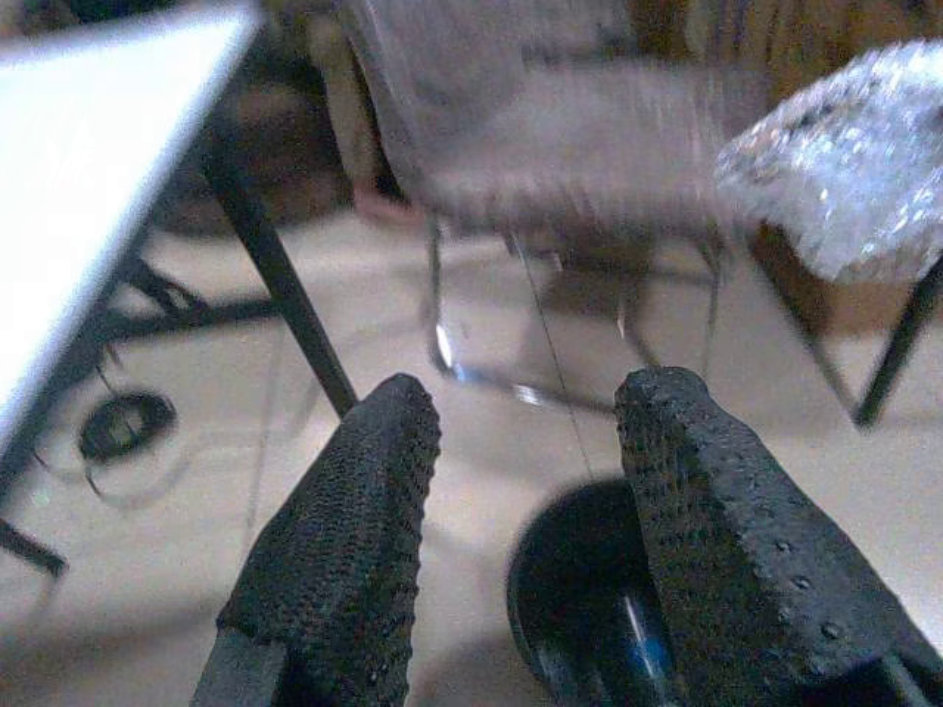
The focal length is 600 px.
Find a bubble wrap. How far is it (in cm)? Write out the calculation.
Location: (840, 168)
Opposite edges: (829, 77), (829, 279)
Size in the image = 279 - 77 = 202 px
Actual size ≈ 8.1 cm
Depth = focal length * actual size / size in the image = 600 * 8.1 / 202 = 24.1 cm
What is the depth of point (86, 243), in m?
0.254
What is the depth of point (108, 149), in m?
0.317
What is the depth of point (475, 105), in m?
0.886
